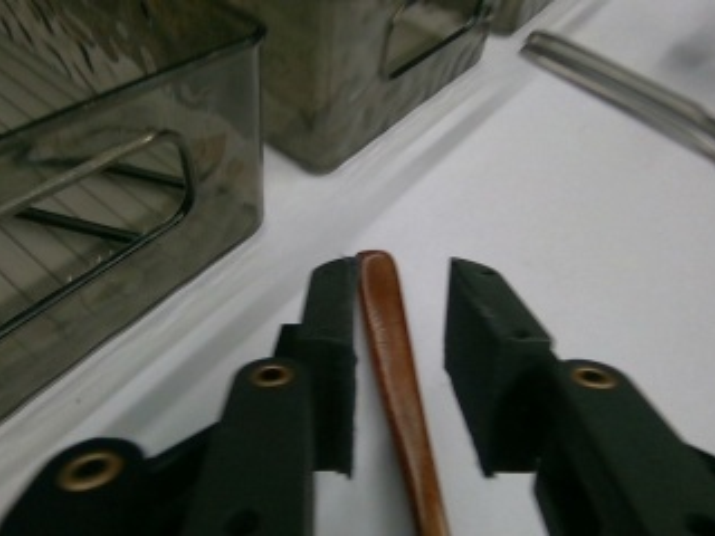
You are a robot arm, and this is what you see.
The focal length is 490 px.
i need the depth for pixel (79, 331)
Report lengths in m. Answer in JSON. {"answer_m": 0.140}
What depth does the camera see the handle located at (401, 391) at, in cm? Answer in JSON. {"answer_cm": 15.0}
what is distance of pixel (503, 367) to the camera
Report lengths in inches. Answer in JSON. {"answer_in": 3.0}
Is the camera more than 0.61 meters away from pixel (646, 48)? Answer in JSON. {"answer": false}
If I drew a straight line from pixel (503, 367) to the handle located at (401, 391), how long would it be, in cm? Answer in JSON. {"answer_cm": 7.8}
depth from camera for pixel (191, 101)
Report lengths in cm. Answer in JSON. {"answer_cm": 12.8}
